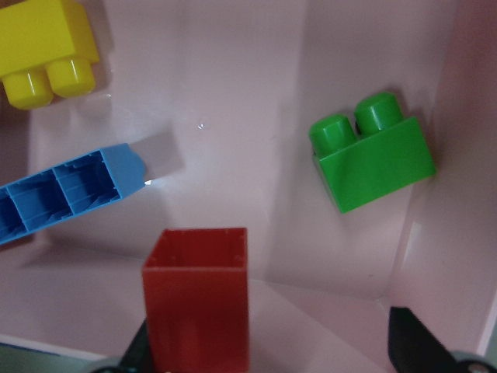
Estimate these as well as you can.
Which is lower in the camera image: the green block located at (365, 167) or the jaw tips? The jaw tips are lower in the camera image.
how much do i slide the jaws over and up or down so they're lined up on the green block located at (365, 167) 5.9 cm to the right and 6.5 cm up, then it's aligned.
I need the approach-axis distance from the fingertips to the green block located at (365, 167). Around 6.7 cm to go.
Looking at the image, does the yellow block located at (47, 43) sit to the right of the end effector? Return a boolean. false
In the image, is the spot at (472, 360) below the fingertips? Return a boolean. True.
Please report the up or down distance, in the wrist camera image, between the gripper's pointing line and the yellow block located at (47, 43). Should be 14.1 cm up.
